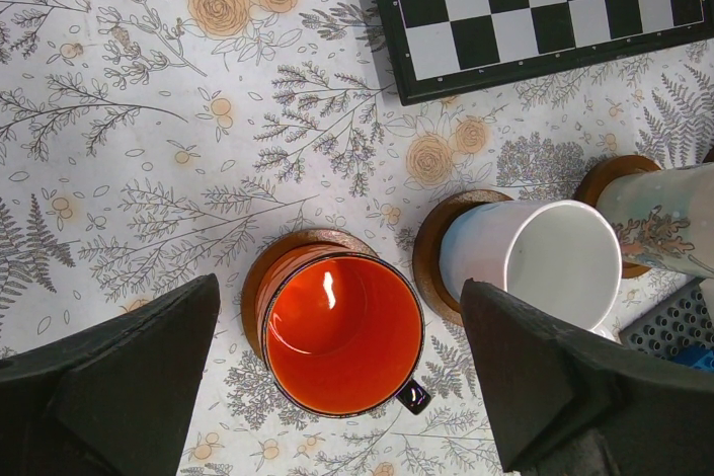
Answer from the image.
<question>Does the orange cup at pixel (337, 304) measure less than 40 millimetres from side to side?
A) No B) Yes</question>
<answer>A) No</answer>
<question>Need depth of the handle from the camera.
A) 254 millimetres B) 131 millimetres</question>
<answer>A) 254 millimetres</answer>
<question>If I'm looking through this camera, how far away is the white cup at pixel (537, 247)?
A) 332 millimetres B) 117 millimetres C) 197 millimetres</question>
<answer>A) 332 millimetres</answer>
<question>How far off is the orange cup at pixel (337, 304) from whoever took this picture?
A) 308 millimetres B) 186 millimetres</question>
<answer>A) 308 millimetres</answer>
